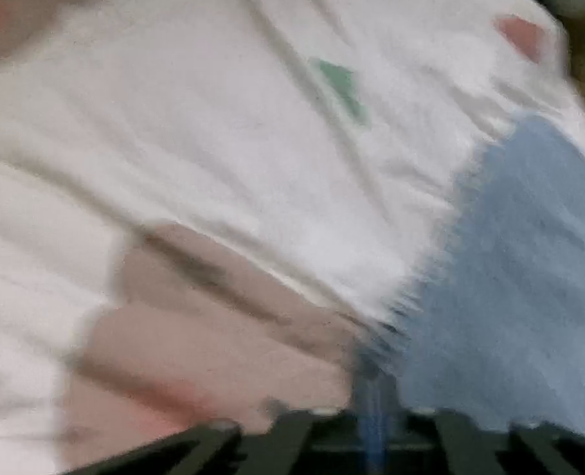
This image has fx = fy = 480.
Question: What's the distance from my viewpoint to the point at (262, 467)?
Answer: 7.2 cm.

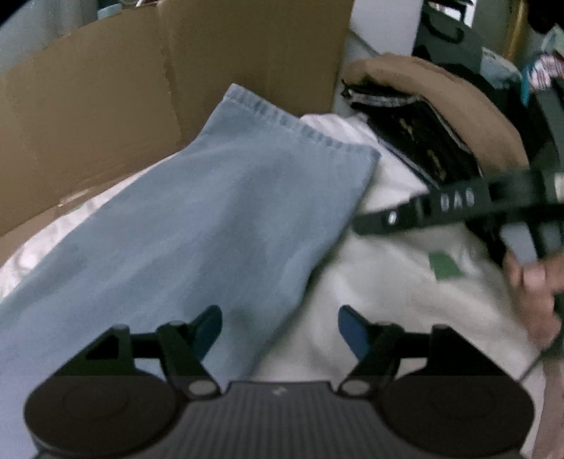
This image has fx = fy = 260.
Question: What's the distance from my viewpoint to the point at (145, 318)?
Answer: 15.6 cm.

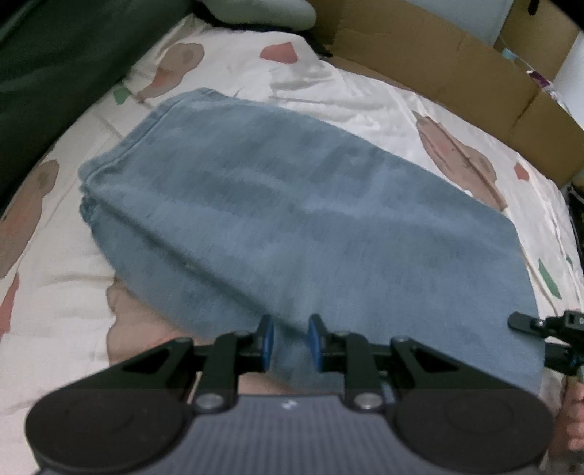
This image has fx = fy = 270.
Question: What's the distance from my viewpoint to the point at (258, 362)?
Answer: 9.1 cm.

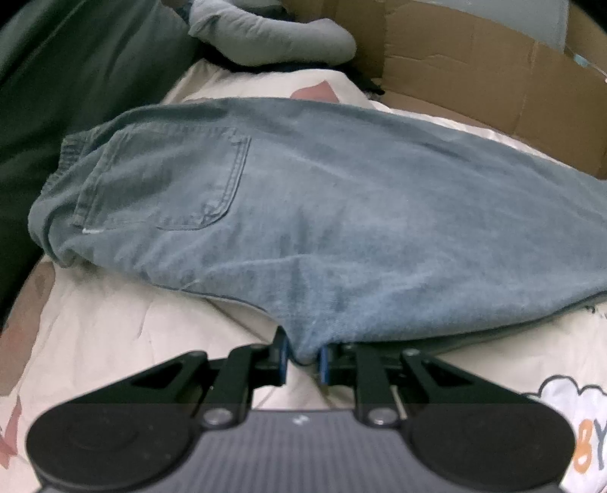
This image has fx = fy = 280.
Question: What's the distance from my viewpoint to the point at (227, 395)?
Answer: 6.5 cm.

